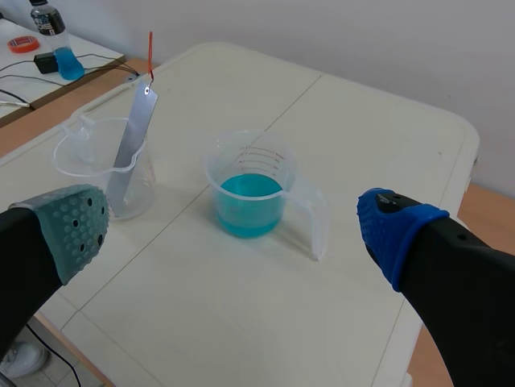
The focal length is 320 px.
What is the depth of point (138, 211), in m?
0.362
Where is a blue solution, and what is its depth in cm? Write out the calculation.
Position in the image: (70, 68)
Opposite edges: (59, 69), (75, 58)
Size in the image = √((75 − 59)² + (69 − 58)²) = 19 px
True size ≈ 5.9 cm
Distance from the camera = focal length × true size ÷ size in the image = 320 × 5.9 ÷ 19 = 99.4 cm
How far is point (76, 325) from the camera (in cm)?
28.4
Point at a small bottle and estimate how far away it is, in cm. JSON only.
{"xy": [47, 18], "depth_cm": 81.7}
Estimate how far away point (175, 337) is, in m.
0.279
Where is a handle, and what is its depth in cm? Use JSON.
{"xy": [304, 195], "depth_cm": 29.4}
